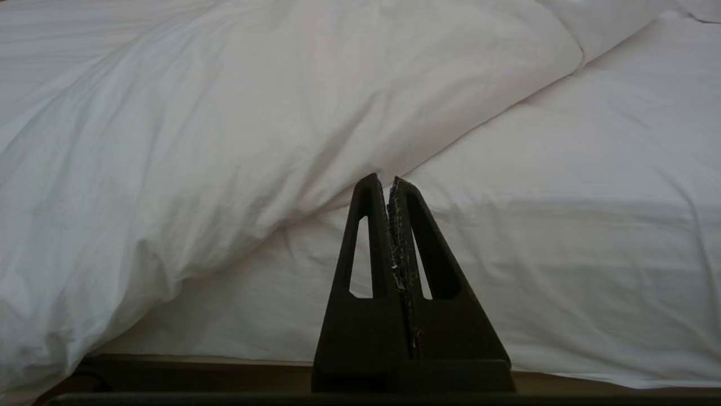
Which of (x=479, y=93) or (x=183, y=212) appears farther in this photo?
(x=479, y=93)

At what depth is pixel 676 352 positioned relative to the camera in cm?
37.8

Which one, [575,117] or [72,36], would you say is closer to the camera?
[575,117]

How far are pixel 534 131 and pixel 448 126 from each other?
0.324ft

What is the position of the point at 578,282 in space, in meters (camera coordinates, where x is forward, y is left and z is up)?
(0.339, -0.204, -0.073)

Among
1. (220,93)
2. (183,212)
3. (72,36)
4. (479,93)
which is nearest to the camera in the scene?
(183,212)

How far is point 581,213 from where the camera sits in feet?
1.047

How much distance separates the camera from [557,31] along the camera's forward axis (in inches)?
15.60

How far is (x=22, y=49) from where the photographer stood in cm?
49.6

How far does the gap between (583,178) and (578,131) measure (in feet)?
0.212

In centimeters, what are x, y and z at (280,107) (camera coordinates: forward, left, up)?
(30.1, 6.7, 8.0)

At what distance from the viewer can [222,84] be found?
1.027 ft

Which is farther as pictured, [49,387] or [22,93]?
[22,93]

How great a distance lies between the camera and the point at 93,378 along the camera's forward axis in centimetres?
44.1

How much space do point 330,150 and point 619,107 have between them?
339 mm

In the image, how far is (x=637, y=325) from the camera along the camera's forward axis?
36.0 cm

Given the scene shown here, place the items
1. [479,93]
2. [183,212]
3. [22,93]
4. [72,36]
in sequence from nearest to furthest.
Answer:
1. [183,212]
2. [479,93]
3. [22,93]
4. [72,36]

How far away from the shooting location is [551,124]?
1.217 ft

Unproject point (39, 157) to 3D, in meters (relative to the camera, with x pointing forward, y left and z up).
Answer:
(0.307, 0.274, 0.040)

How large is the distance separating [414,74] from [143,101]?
236 mm

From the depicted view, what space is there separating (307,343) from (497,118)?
313 millimetres

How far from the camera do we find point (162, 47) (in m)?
0.348

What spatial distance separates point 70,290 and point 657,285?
0.502 m
